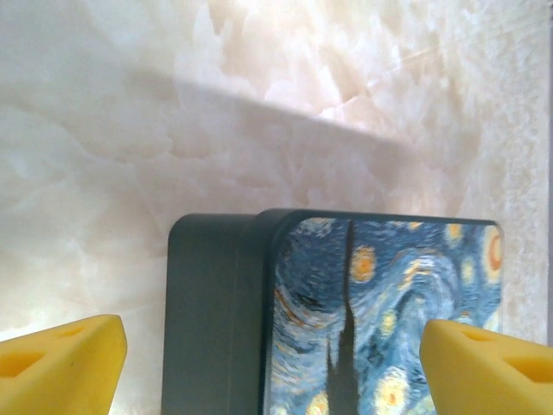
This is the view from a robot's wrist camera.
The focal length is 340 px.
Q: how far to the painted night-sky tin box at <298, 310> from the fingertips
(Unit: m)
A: 0.009 meters from the fingertips.
